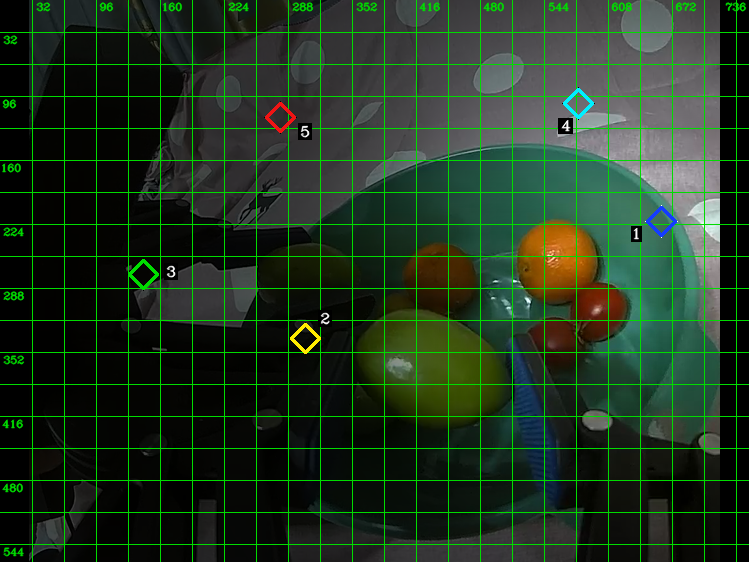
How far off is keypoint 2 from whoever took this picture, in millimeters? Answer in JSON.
{"result_mm": 139}
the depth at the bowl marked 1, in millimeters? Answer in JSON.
{"result_mm": 128}
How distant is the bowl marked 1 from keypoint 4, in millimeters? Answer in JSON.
{"result_mm": 286}
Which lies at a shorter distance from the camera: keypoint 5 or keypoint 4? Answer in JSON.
{"result": "keypoint 4"}
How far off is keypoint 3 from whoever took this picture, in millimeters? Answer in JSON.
{"result_mm": 148}
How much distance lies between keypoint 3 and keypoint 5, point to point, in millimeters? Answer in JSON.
{"result_mm": 577}
